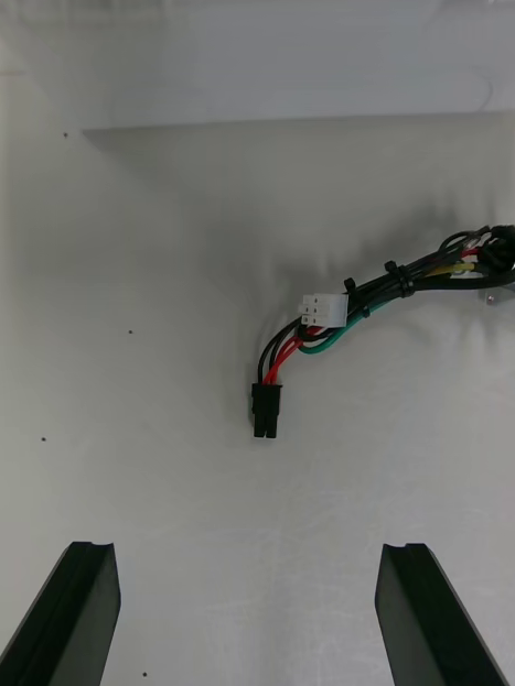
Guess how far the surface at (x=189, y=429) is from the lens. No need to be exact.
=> 8 in from the camera.
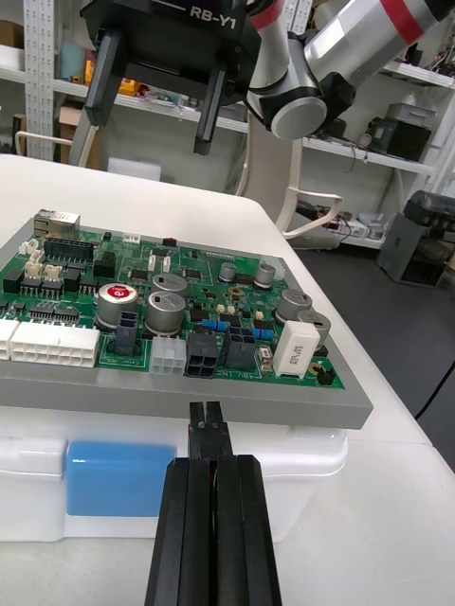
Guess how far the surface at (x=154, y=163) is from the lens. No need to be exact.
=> 117 in from the camera.
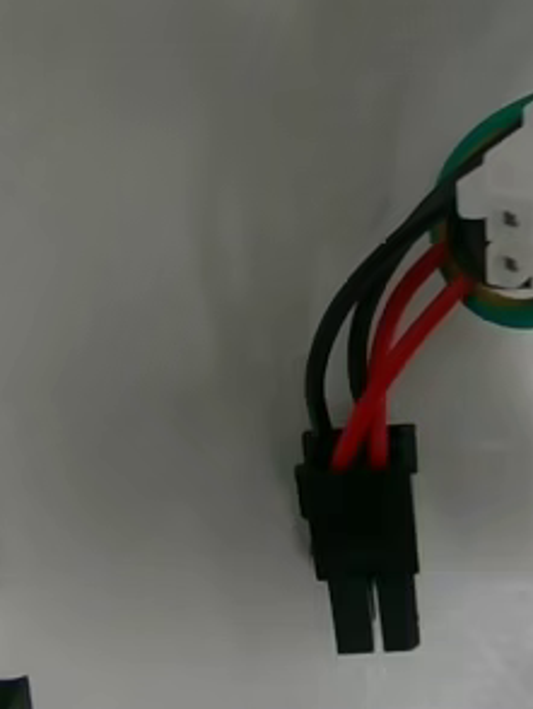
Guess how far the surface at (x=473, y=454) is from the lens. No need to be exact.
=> 5 in from the camera.
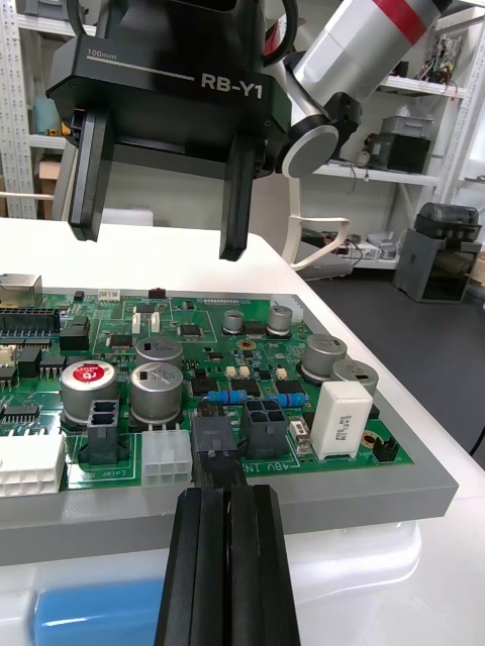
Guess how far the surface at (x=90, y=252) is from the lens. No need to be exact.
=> 32 in from the camera.
